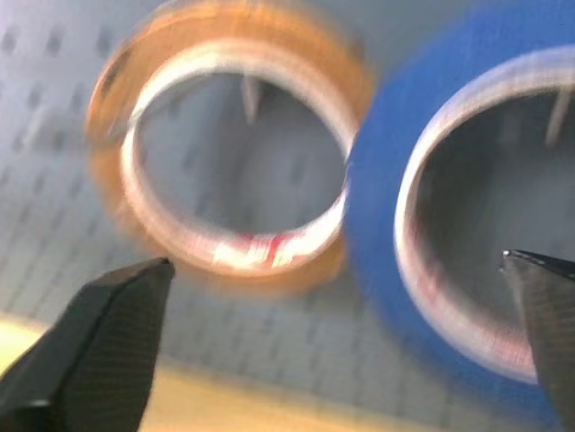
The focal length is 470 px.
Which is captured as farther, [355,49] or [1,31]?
[1,31]

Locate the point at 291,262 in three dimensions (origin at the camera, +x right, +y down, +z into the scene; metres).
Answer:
(0.002, 0.019, 0.192)

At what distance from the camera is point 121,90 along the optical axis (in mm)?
175

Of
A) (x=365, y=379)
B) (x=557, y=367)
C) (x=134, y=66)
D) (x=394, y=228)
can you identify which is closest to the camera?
(x=557, y=367)

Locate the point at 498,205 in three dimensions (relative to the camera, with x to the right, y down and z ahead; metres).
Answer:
(0.072, -0.003, 0.160)

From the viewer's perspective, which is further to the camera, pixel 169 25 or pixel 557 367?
pixel 169 25

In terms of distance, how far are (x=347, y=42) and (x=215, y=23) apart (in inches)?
1.65

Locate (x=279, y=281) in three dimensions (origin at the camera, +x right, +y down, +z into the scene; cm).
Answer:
(-0.3, 2.8, 19.9)

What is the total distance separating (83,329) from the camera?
0.07m

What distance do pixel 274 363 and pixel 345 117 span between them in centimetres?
16.7

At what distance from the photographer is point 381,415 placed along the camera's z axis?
0.26m

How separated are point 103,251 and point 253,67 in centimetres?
15.3

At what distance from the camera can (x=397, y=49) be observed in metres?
0.14

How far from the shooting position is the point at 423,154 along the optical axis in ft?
0.42

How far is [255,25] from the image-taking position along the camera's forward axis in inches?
5.74

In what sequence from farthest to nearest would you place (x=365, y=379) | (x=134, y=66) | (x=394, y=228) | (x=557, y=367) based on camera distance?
(x=365, y=379), (x=134, y=66), (x=394, y=228), (x=557, y=367)

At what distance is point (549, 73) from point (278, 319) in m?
0.17

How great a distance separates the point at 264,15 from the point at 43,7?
0.10m

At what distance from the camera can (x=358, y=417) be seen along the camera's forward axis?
26.7cm

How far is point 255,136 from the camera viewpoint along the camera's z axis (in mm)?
175

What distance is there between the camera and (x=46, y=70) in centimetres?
20.0

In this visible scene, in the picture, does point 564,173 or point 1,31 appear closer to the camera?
point 564,173
